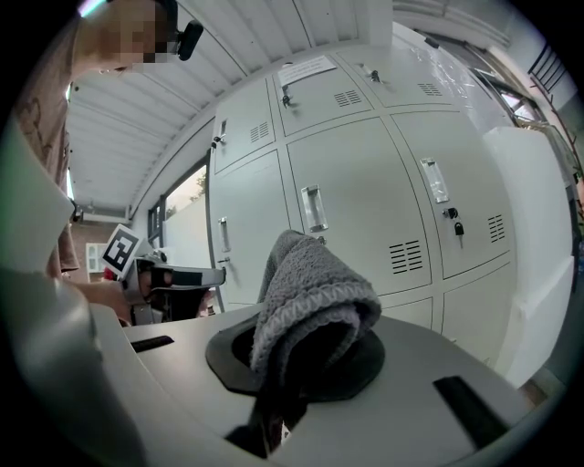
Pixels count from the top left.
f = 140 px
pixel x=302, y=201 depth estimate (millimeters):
322
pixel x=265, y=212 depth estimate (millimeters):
356
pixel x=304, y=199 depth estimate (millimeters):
321
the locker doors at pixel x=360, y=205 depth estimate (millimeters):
275
